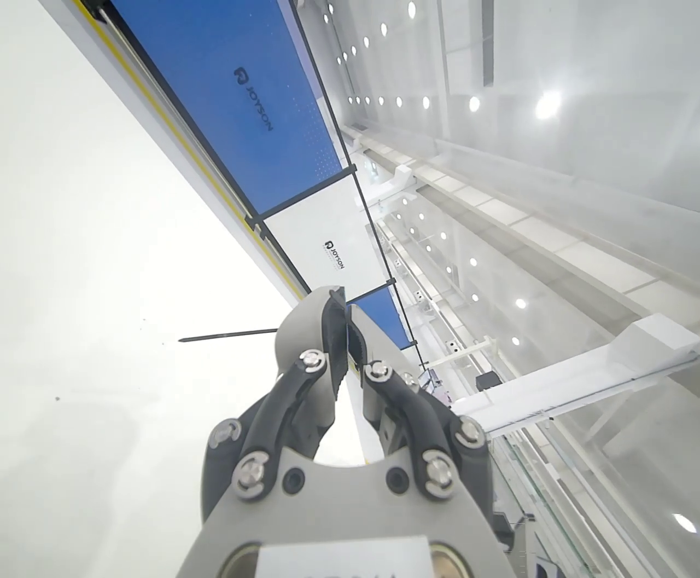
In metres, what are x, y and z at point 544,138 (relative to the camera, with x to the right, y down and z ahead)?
(2.706, -2.209, 3.227)

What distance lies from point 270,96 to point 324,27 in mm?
8967

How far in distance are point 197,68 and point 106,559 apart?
252.5cm

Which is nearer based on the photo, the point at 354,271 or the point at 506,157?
the point at 354,271

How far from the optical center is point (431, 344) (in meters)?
5.26

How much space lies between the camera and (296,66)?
176.2cm

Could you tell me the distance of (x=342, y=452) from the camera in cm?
59.0

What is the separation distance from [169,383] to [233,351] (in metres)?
0.12

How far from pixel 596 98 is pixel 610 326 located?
251.7 centimetres

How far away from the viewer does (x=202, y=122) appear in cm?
189.5

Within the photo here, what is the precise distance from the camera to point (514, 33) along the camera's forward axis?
3.08 m

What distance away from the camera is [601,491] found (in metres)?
3.34

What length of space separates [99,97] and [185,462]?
0.45m

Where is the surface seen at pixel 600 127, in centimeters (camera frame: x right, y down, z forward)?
(283.7, -193.5, 255.2)

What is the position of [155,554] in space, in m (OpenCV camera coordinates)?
(-0.135, 0.181, 0.170)

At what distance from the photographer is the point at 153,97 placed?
5.405 feet

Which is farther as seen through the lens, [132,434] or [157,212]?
[157,212]

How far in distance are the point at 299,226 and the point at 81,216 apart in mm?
2054

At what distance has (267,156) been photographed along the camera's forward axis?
6.878 feet

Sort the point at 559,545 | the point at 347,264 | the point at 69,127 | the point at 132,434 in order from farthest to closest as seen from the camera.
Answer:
the point at 559,545
the point at 347,264
the point at 69,127
the point at 132,434

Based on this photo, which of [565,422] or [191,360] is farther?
[565,422]

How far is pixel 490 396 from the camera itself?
293.3 centimetres

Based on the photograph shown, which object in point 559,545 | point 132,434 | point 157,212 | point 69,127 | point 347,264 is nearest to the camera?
point 132,434
